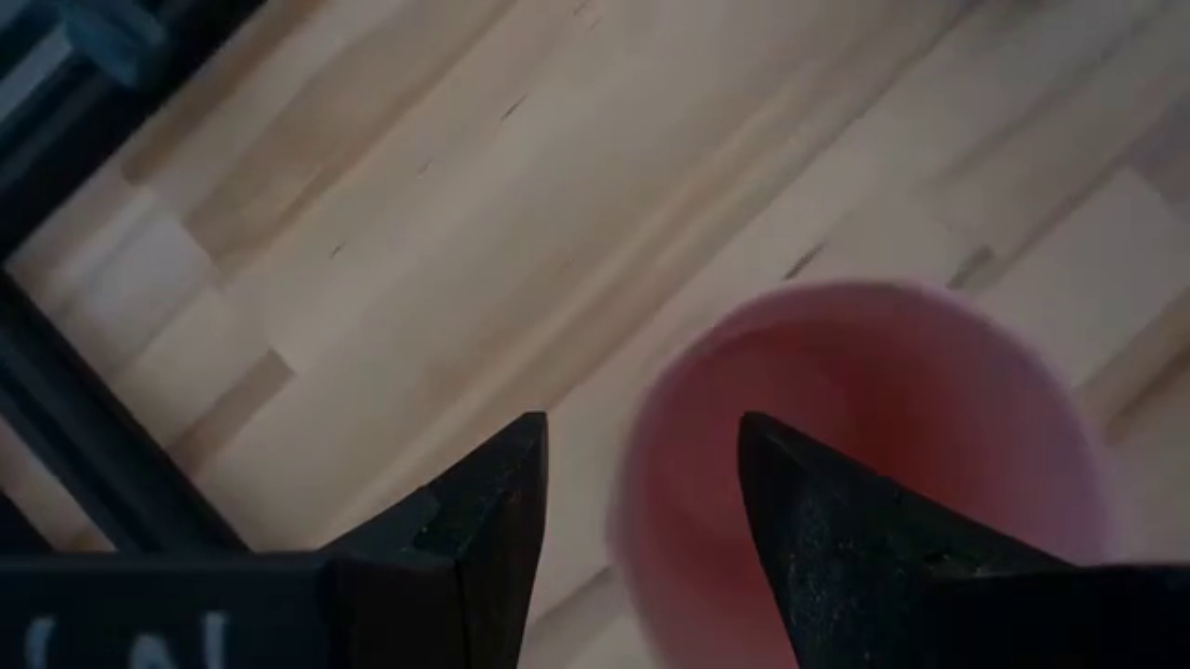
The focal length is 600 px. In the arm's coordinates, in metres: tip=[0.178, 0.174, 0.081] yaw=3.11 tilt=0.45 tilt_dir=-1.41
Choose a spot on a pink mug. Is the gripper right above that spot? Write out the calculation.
Pink mug: pixel (874, 428)
Going straight down, the gripper lands at: (656, 424)
Error right in the picture ≈ 0.070 m
Error up in the picture ≈ 0.000 m
Picture right, in the arm's axes = (cos(yaw), sin(yaw)) = (cos(3.11), sin(3.11)) = (-1.000, 0.032)
Picture up, in the arm's axes = (-sin(yaw), cos(yaw)) = (-0.032, -1.000)
Move = error right × picture right + error up × picture up = 0.070 × (-1.000, 0.032) + 0.000 × (-0.032, -1.000) = (-0.070, 0.002) m
New position = tip + move = (0.178, 0.174) + (-0.070, 0.002) = (0.108, 0.176) m
Length of the move = √((-0.070)² + 0.002²) = 0.070 m
Lined up (within 0.02 m)? 0.070 ≥ 0.02, so no
